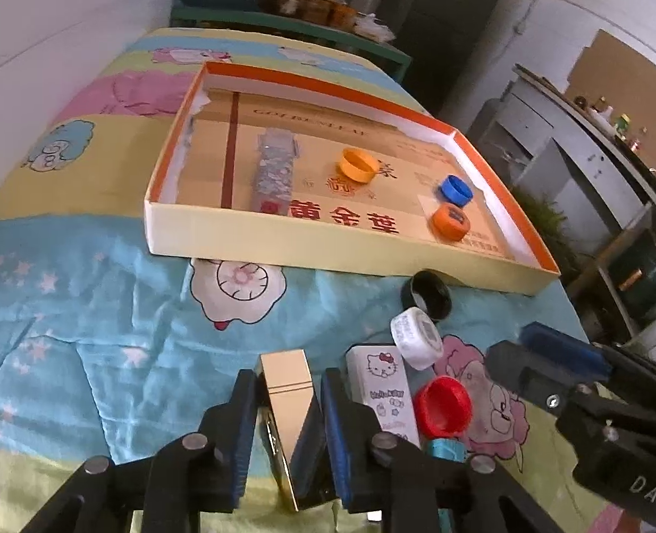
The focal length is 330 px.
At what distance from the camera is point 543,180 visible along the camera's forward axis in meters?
1.220

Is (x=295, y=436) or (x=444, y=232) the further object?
(x=444, y=232)

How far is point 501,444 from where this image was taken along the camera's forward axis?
14.2cm

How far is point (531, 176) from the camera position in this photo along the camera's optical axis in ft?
3.958

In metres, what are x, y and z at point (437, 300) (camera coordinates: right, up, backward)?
(0.062, -0.018, -0.178)

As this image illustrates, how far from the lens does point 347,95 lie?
0.312 metres

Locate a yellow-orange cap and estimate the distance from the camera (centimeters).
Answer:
(359, 165), 24.5 centimeters

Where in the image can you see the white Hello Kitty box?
(383, 397)

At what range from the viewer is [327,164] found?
0.236 metres

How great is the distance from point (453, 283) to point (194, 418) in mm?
171

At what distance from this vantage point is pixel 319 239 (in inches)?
5.92

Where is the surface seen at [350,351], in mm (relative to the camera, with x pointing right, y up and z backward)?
(10, -37, -138)

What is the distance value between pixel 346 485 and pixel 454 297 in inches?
6.16

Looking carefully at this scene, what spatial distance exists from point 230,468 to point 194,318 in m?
0.076

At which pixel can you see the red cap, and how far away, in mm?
(446, 405), 142 mm

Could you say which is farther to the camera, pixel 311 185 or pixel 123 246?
pixel 311 185

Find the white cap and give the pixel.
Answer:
(417, 338)

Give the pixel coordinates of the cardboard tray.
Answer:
(295, 253)

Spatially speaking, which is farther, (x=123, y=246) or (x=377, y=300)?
(x=377, y=300)

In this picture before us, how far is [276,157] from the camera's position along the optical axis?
0.188 meters

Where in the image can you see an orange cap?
(450, 222)

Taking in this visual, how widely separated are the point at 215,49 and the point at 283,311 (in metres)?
0.461

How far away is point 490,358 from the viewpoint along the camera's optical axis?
127 millimetres
